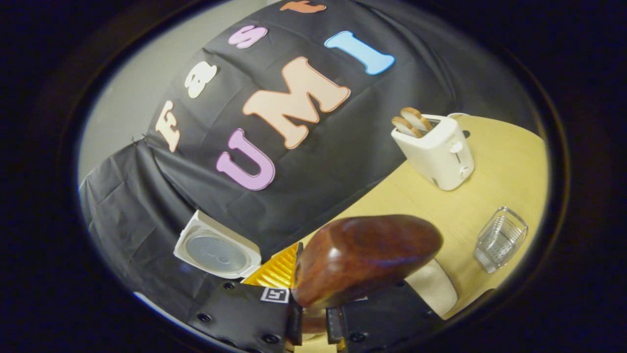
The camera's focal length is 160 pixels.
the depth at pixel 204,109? 58.5 cm
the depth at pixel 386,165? 68.1 cm
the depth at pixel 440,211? 30.3 cm
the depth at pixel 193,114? 59.2 cm
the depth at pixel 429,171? 35.7 cm
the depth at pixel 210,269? 32.7 cm
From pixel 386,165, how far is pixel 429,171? 32.8 cm
